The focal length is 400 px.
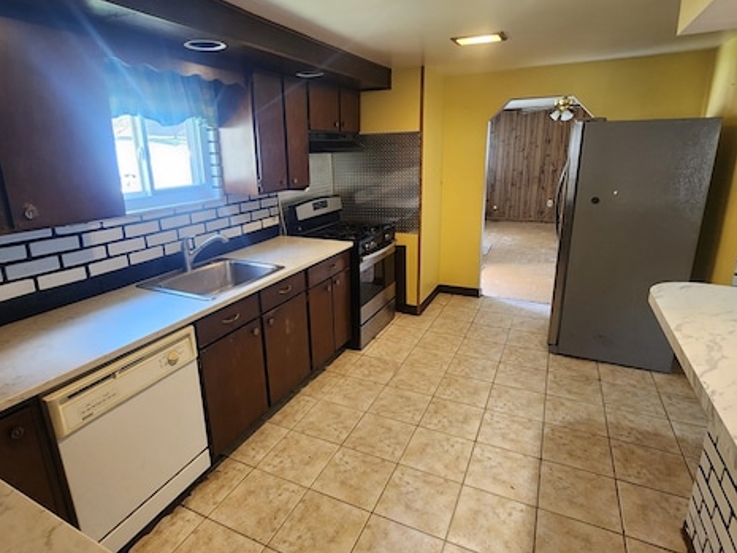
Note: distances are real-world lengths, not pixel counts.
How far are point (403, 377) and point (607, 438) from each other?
1230 millimetres

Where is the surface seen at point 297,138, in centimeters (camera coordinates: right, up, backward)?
(-49, 95, -274)

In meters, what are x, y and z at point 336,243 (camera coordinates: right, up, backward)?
(-0.23, 0.25, -2.92)

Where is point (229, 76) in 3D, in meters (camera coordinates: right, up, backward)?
(-0.79, 1.12, -2.23)

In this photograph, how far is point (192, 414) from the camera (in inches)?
71.3

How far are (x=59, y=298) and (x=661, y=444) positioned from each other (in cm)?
304

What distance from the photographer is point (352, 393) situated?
2.67 m

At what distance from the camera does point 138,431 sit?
1.55 metres

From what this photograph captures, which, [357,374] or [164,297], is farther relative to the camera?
[357,374]

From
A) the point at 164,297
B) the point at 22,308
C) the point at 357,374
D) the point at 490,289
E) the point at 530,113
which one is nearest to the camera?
the point at 22,308

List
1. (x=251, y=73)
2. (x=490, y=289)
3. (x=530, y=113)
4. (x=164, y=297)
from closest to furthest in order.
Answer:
1. (x=164, y=297)
2. (x=251, y=73)
3. (x=490, y=289)
4. (x=530, y=113)

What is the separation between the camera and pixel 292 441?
7.33ft

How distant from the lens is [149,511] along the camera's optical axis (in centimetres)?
166

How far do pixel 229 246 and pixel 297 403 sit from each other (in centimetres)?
111

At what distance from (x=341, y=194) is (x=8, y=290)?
266cm

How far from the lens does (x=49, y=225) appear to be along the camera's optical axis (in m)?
1.43

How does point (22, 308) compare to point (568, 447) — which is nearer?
point (22, 308)

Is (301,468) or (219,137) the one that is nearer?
(301,468)

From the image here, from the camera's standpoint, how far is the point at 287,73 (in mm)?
2564

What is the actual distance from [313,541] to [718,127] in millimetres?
3087

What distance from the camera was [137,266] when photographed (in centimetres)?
206

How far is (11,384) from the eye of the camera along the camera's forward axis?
1214 mm

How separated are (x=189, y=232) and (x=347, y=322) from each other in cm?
133
